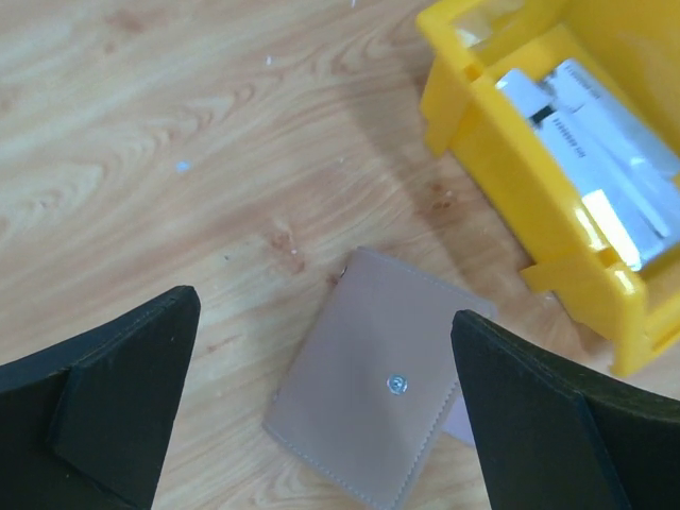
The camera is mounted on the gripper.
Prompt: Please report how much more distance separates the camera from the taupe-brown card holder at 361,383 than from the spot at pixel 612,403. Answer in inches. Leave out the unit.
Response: 5.4

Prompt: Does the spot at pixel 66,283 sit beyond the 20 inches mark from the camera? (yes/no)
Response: No

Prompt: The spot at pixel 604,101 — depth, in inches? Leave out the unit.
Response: 10.1

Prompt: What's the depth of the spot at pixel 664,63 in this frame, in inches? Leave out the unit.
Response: 8.9

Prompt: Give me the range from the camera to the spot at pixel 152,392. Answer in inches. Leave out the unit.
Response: 4.5

